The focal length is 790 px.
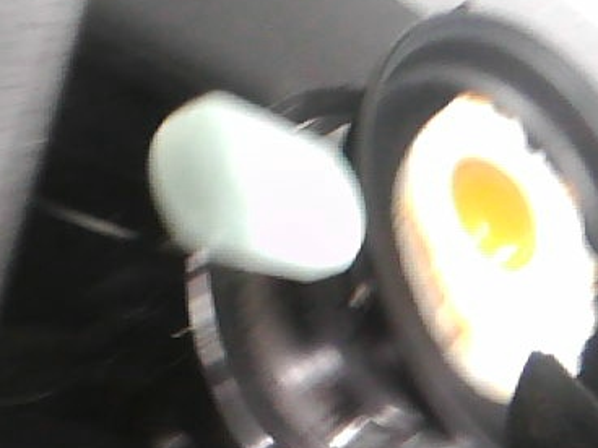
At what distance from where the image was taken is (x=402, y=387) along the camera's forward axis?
0.226 meters

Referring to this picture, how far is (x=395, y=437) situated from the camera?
28.5 centimetres

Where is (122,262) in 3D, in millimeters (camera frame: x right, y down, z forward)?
(-59, 13, 265)

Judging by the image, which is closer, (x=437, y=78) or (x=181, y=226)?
(x=181, y=226)

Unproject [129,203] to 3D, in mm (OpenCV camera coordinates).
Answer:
(-59, -7, 275)

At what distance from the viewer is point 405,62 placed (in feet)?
0.862

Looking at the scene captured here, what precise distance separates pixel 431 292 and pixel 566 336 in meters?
0.070

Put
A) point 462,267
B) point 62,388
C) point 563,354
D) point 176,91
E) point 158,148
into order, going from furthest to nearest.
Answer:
1. point 176,91
2. point 563,354
3. point 462,267
4. point 62,388
5. point 158,148

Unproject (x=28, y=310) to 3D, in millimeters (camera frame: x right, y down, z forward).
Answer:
(-82, 26, 239)

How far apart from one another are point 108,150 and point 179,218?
132 mm

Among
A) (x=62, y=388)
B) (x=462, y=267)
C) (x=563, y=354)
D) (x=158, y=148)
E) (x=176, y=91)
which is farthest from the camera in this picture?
(x=176, y=91)

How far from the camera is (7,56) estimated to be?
267mm

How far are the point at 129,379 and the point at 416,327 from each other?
0.307ft

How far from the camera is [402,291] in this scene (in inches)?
9.03

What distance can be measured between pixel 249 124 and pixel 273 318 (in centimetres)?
12.2

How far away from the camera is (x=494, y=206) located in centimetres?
29.0

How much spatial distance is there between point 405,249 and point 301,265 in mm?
82

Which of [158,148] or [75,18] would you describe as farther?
[75,18]

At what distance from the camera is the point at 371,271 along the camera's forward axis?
0.736 ft

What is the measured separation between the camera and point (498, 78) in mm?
303

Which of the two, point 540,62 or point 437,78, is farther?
point 540,62

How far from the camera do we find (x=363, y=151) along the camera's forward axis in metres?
0.228

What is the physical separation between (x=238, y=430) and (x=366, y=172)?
3.85 inches
